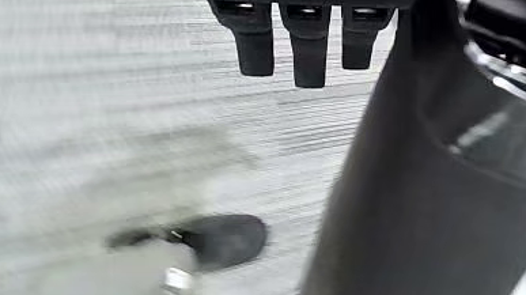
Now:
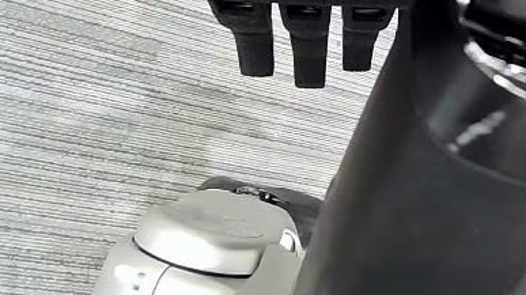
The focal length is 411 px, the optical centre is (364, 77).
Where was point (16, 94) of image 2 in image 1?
out of view
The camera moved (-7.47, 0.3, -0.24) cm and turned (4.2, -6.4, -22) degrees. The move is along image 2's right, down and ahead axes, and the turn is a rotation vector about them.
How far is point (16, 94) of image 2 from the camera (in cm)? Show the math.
In image 1: out of view, so can't triangulate
Depth ≈ 44.9 cm
